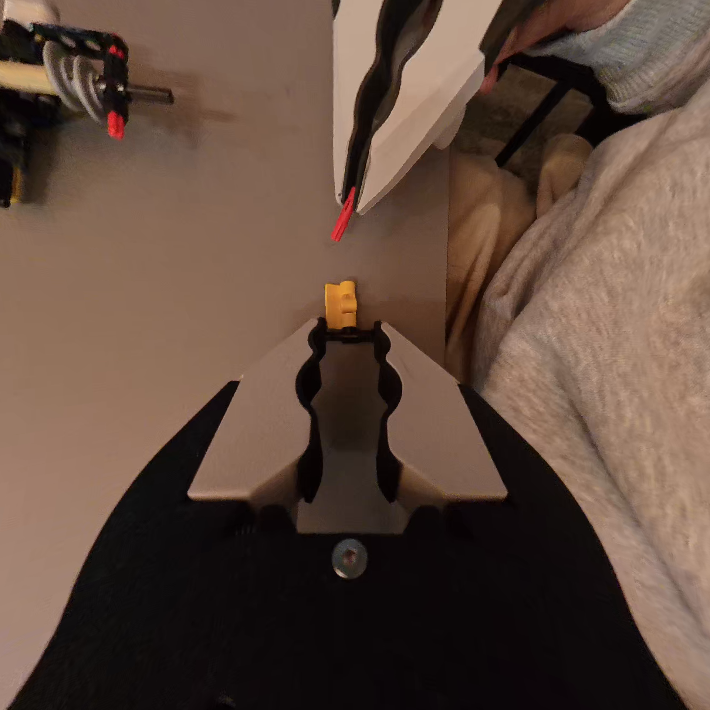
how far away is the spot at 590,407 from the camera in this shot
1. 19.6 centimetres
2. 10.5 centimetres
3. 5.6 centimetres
2
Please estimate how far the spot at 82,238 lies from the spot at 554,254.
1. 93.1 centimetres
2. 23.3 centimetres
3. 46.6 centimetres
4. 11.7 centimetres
2
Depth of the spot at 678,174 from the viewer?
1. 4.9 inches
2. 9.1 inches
1
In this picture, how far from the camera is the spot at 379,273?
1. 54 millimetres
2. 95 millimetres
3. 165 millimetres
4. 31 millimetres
3
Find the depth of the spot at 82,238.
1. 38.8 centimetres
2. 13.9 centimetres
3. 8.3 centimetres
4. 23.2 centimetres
2
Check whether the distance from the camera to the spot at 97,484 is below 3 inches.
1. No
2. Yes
1
